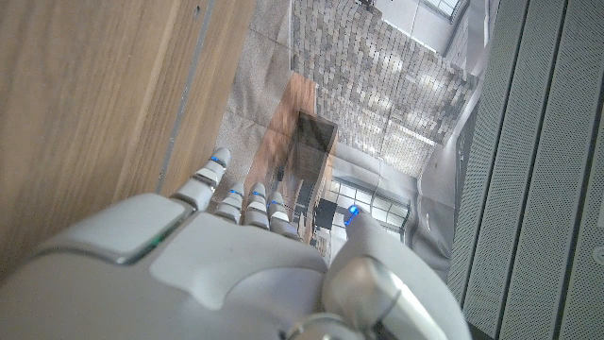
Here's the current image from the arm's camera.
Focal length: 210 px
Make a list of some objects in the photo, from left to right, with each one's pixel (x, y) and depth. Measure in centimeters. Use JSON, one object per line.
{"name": "window", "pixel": [393, 215], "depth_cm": 66.7}
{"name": "grey perforated panel", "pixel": [489, 274], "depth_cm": 120.3}
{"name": "grey perforated panel", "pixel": [508, 29], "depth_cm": 141.5}

